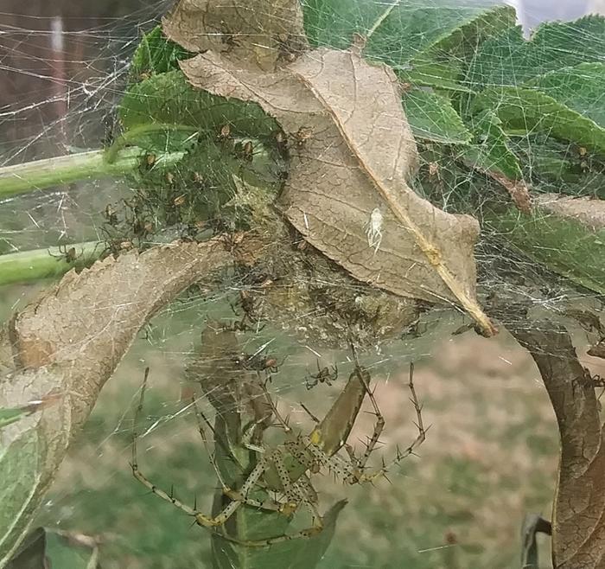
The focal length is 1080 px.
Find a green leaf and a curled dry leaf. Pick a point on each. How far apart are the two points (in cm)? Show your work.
Green leaf: pixel (190, 109), depth ~ 18.6 cm
Curled dry leaf: pixel (354, 173), depth ~ 16.9 cm
Offset across the image ~ 3.0 cm
Depth offset = 18.6 - 16.9 = 1.7 cm
Total distance = sqrt(offset across the image**2 + depth offset**2) = sqrt(3.0**2 + 1.7**2) = 3.4 cm
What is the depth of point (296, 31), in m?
0.18
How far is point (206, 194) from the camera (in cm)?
18.9
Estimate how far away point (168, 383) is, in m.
0.25
